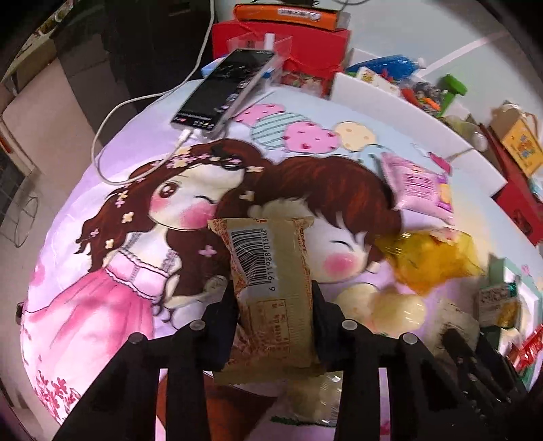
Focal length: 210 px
Is the gap between the camera and the printed cloth @ [101, 305] smaller than 2 inches? Yes or no?
No.

Which lies at a shorter distance from the camera: the spot at pixel [317, 358] or the spot at pixel [324, 250]? Use a full sentence.
Between the spot at pixel [317, 358] and the spot at pixel [324, 250], the one more in the foreground is the spot at pixel [317, 358].

Where along the depth axis is the spot at pixel [146, 208], counting from the camera? I need it in inches. Use a full sentence.
The image puts the spot at pixel [146, 208] at a depth of 6.6 inches.

Compute the depth of the spot at pixel [268, 129] in camera coordinates. I need it in inches. Use a full sentence.
The z-distance from the camera to the spot at pixel [268, 129] is 8.7 inches.

